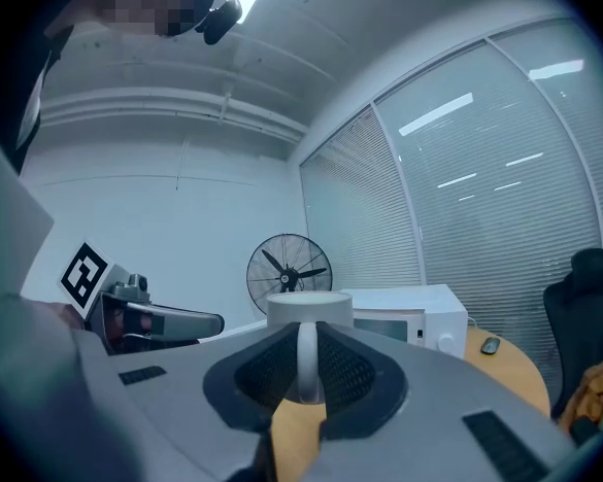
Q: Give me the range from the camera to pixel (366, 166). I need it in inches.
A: 43.9 inches
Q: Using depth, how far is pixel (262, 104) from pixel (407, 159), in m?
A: 1.957 metres
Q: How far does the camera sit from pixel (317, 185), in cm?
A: 160.1 centimetres
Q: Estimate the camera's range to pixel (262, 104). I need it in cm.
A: 168.2 centimetres
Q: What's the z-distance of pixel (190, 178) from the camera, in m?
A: 1.404 metres
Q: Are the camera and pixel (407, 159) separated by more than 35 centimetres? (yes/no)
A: Yes
